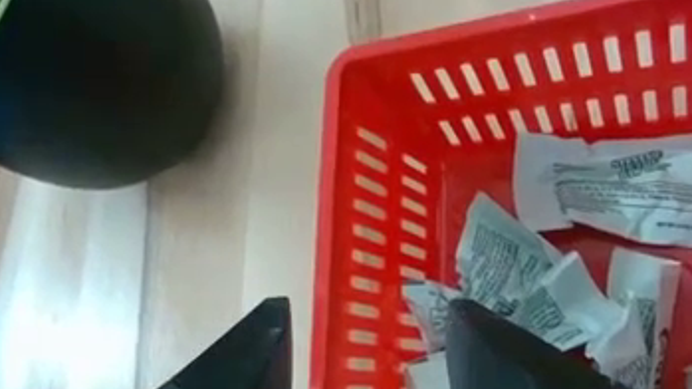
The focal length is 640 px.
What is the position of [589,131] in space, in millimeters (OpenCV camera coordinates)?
(70, -18, 190)

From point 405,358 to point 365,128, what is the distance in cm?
6.6

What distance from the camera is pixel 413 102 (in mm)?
186

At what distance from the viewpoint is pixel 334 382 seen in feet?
0.513

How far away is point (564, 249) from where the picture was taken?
0.609ft

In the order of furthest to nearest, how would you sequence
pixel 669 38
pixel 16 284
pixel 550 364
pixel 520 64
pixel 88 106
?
pixel 16 284
pixel 88 106
pixel 520 64
pixel 669 38
pixel 550 364

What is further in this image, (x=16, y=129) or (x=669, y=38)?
(x=16, y=129)

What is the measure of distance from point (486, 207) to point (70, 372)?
0.631 feet

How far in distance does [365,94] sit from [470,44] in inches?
1.26

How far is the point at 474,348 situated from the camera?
0.299 ft

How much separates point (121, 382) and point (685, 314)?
20.1 cm

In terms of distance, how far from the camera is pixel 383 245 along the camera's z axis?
0.182 m

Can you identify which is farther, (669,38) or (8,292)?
(8,292)

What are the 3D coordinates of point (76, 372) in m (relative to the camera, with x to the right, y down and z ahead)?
(-0.115, 0.075, 0.264)

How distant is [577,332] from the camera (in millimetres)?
162

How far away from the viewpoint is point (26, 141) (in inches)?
7.99

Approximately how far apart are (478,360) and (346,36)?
7.13 inches

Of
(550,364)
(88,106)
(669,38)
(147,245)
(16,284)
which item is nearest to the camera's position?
(550,364)

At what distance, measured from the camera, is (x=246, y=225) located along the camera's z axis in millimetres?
246

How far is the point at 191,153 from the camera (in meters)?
0.269

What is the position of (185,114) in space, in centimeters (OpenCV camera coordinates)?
(-6.0, -3.0, 23.5)

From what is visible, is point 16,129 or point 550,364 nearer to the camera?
point 550,364

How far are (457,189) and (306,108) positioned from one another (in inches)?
2.86
